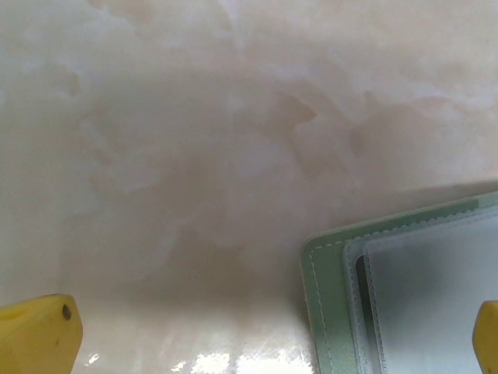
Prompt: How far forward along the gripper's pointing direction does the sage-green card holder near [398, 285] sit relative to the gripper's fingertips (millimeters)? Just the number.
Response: 25

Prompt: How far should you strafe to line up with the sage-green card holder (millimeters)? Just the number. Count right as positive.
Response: 37

